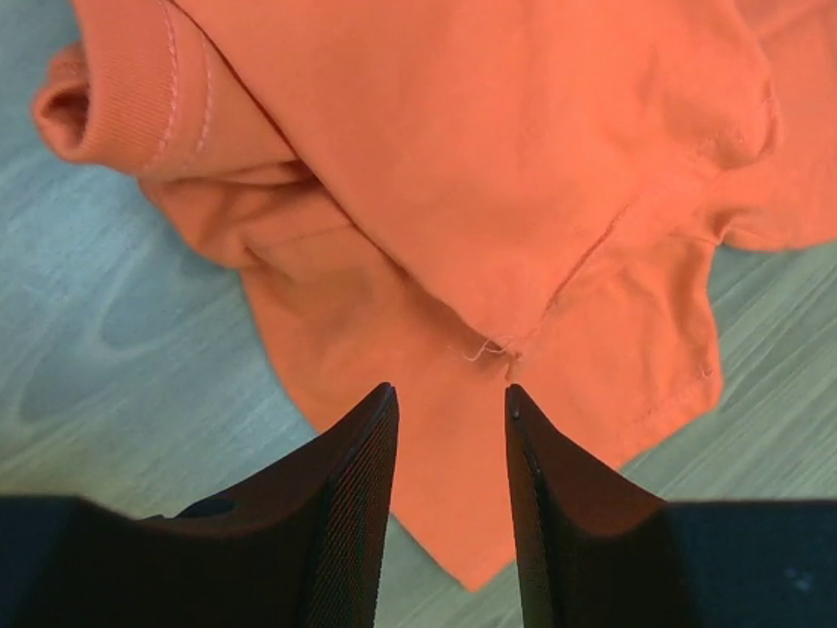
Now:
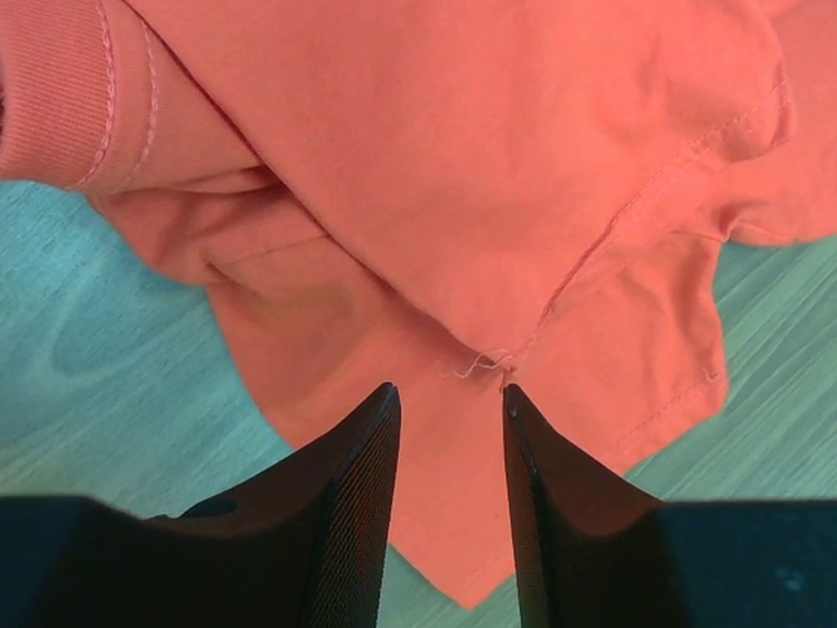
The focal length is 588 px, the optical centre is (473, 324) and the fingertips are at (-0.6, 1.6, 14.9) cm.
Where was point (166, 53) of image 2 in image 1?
[221, 60]
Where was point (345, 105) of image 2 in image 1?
[372, 109]
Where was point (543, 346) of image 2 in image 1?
[547, 336]
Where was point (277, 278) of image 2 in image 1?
[307, 262]
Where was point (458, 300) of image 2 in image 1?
[470, 290]
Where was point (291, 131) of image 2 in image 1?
[324, 130]
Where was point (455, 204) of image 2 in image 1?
[469, 201]
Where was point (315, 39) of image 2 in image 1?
[347, 51]
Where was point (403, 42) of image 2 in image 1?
[425, 55]
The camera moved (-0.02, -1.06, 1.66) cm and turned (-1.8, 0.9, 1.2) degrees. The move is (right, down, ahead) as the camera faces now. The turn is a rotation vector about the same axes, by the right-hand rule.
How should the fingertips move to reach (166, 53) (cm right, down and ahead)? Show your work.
In image 1: (221, 60)
Lens distortion: small
Without the rotation = (221, 60) rotated by (1.8, -0.9, -1.2) degrees = (200, 41)
Shift in x = 200 - 166 = 34 px
Pixels from centre = 200 - 473 = -273 px
Depth = (focal length · move right - pixels from centre · move ahead) / shift = (588 · (-0.02) - (-273) · 1.66) / 34 = (-11.76 - (-453.18)) / 34 = 441.42 / 34 = 13.0 cm
Right of the camera ≈ -6.9 cm
Down from the camera ≈ -6.1 cm
Offset = (right, down, depth) - fingertips = (-6.9, -6.1, 13.0) - (-0.6, 1.6, 14.9) = (-6.3, -7.7, -1.9) cm
Between the fingers? no
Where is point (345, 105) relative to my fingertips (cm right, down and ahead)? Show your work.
In image 1: (372, 109)
Lens distortion: small
Without the rotation = (372, 109) rotated by (1.8, -0.9, -1.2) degrees = (356, 89)
Shift in y = 89 - 105 = -16 px
Pixels from centre = 89 - 324 = -235 px
Depth = (focal length · move down - pixels from centre · move ahead) / shift = (588 · (-1.06) - (-235) · 1.66) / (-16) = (-623.28 - (-390.1)) / (-16) = -233.18 / (-16) = 14.6 cm
Right of the camera = (x - centre x) · depth / focal length = (345 - 473) · 14.6 / 588 = -3.2 cm
Down from the camera = (y - centre y) · depth / focal length = (105 - 324) · 14.6 / 588 = -5.4 cm
Offset = (right, down, depth) - fingertips = (-3.2, -5.4, 14.6) - (-0.6, 1.6, 14.9) = (-2.6, -7.0, -0.3) cm
Between the fingers? no
